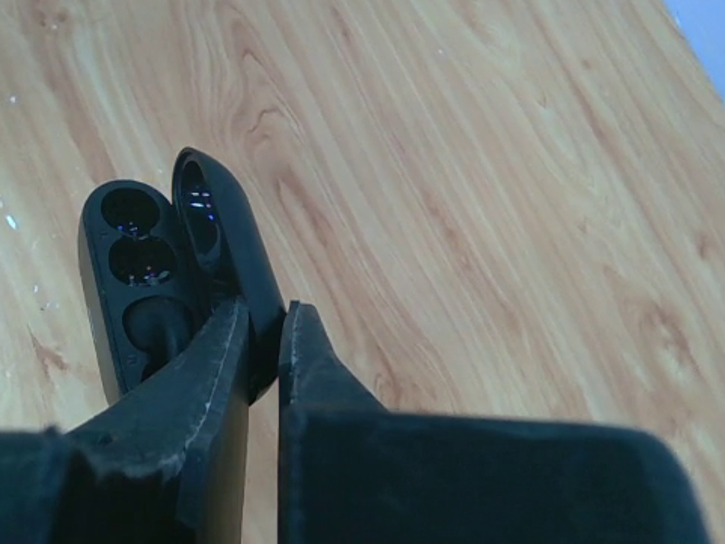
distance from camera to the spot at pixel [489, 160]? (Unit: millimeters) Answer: about 429 millimeters
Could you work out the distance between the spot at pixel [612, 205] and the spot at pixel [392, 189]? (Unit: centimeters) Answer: about 15.8 centimeters
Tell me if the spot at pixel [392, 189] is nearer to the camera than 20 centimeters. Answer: no
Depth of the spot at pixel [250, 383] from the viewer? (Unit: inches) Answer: about 3.9 inches
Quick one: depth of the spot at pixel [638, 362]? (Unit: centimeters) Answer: about 43.3 centimeters
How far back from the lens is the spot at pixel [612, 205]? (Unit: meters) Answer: about 0.454 meters
